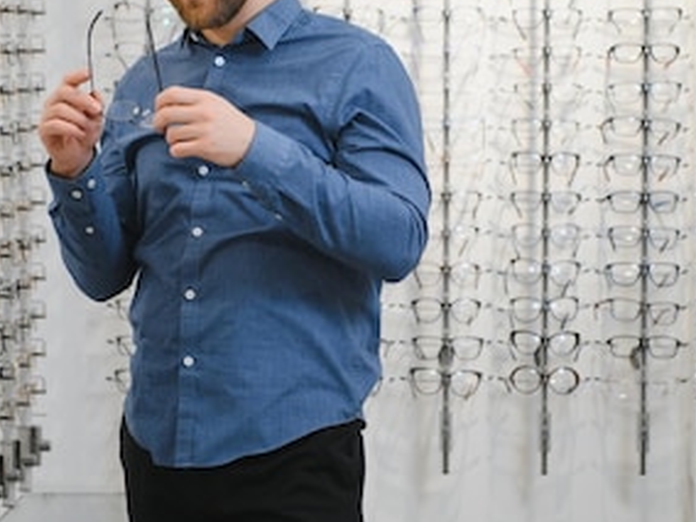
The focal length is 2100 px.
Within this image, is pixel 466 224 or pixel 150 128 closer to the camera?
pixel 150 128

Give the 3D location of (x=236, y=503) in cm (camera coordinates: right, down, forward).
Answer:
(-16, 35, 302)

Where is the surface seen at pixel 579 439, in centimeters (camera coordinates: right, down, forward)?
(72, 56, 653)

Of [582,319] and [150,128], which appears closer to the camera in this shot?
[150,128]

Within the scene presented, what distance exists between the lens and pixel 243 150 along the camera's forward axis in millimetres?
2793

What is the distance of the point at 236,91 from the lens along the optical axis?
10.1 ft

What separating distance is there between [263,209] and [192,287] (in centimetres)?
16

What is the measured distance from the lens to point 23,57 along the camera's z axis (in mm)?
6144

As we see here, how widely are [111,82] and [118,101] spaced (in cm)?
314

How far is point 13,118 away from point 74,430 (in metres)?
1.14

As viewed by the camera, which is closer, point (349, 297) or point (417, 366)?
point (349, 297)

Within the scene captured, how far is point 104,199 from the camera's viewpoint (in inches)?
123

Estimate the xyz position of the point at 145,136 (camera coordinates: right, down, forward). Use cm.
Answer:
(-31, -19, 320)

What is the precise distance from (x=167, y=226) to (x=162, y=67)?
0.26 m

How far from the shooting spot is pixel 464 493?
6.58m

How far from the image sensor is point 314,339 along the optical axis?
3059mm

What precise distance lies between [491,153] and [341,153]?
343 centimetres

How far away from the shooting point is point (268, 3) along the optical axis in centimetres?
313

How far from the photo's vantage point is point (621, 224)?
6407 mm

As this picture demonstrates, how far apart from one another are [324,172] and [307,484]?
1.55 ft

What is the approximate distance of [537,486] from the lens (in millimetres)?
6560
